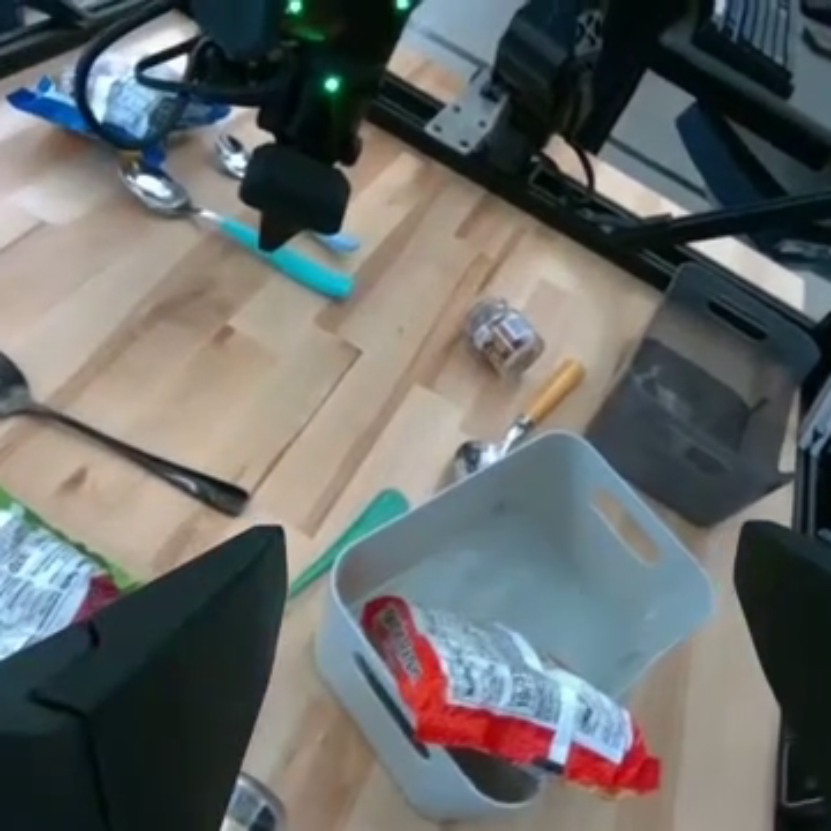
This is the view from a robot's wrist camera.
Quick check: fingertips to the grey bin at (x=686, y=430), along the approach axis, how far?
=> Roughly 384 mm ahead of the tips.
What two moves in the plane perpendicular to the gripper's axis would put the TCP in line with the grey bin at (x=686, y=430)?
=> It's 154 mm right and 125 mm down in the gripper's frame.
